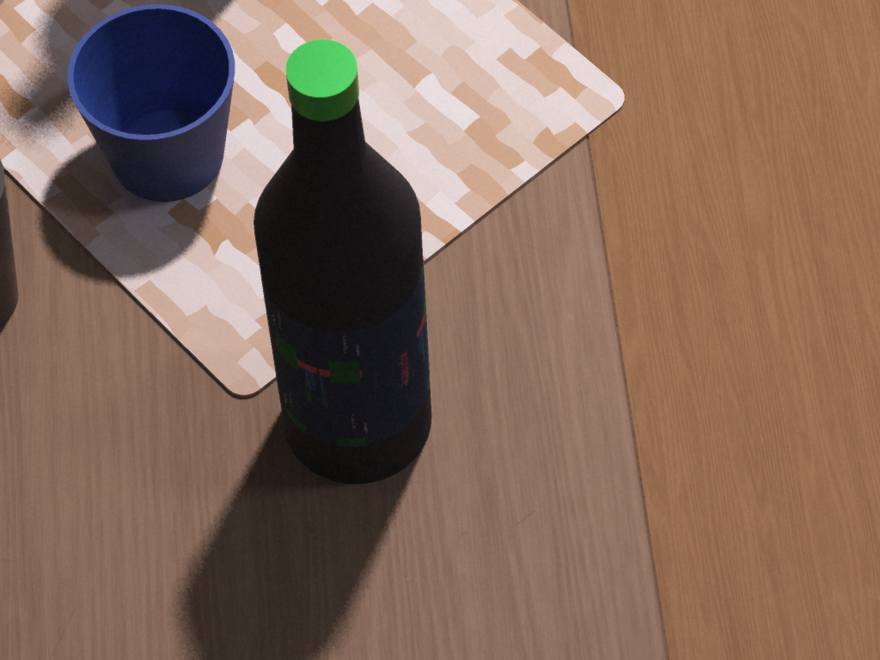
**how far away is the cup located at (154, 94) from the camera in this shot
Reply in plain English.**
Somewhere near 1.46 m.

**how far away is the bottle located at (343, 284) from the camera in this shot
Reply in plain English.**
Somewhere near 1.20 m.

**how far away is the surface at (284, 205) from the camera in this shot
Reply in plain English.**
Somewhere near 1.19 m.

